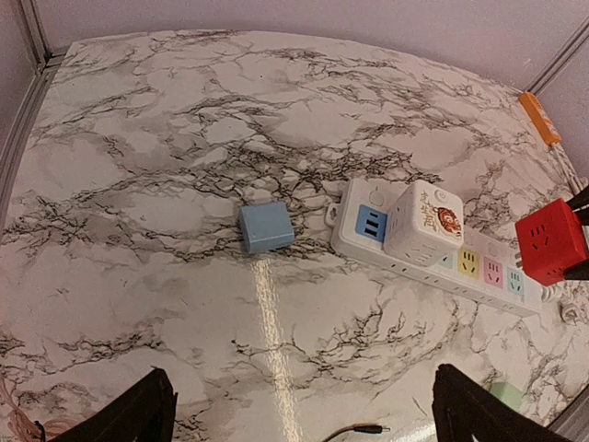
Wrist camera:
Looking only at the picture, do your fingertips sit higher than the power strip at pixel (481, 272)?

no

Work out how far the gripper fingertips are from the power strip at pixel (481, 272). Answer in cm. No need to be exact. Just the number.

30

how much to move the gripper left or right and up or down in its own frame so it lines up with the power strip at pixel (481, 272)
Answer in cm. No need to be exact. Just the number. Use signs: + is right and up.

(20, -9)

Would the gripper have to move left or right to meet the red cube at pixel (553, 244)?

right

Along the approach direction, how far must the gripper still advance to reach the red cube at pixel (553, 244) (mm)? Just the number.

129

